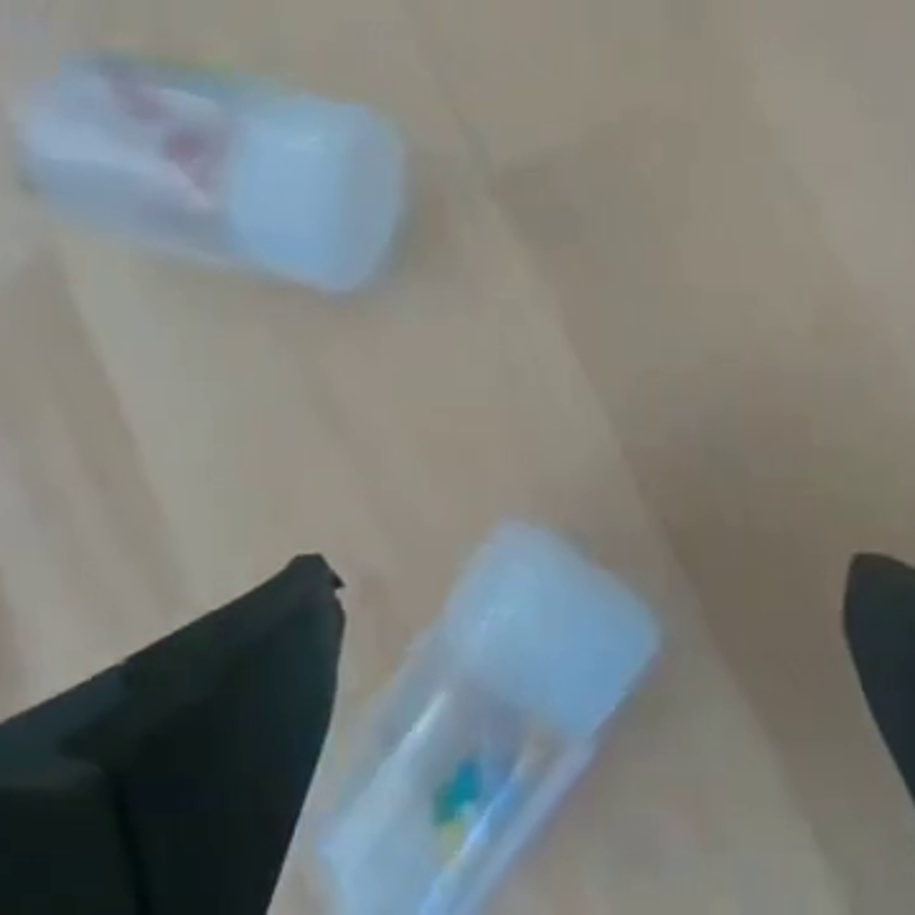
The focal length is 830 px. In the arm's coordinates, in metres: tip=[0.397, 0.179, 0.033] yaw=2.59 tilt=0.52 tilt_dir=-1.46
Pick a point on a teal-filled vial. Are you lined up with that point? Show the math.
Teal-filled vial: pixel (486, 718)
Spot straight below the gripper: (645, 585)
Offset right in the picture ≈ -0.022 m
Offset up in the picture ≈ -0.019 m
Picture right, in the arm's axes = (cos(yaw), sin(yaw)) = (cos(2.59), sin(2.59)) = (-0.852, 0.524)
Picture up, in the arm's axes = (-sin(yaw), cos(yaw)) = (-0.524, -0.852)
Move = offset right × picture right + offset up × picture up = -0.022 × (-0.852, 0.524) + (-0.019) × (-0.524, -0.852) = (0.029, 0.005) m
Target = tip + move = (0.397, 0.179) + (0.029, 0.005) = (0.426, 0.184) m
Length of the move = √(0.029² + 0.005²) = 0.029 m
Lined up (within 0.02 m)? 0.029 ≥ 0.02, so no
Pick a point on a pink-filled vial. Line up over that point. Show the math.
Pink-filled vial: pixel (209, 166)
Spot straight below the gripper: (645, 585)
Offset right in the picture ≈ -0.069 m
Offset up in the picture ≈ 0.068 m
Picture right, in the arm's axes = (cos(yaw), sin(yaw)) = (cos(2.59), sin(2.59)) = (-0.852, 0.524)
Picture up, in the arm's axes = (-sin(yaw), cos(yaw)) = (-0.524, -0.852)
Move = offset right × picture right + offset up × picture up = -0.069 × (-0.852, 0.524) + 0.068 × (-0.524, -0.852) = (0.023, -0.094) m
Target = tip + move = (0.397, 0.179) + (0.023, -0.094) = (0.420, 0.085) m
Length of the move = √(0.023² + (-0.094)²) = 0.097 m
Already lined up (within 0.02 m)? 0.097 ≥ 0.02, so no
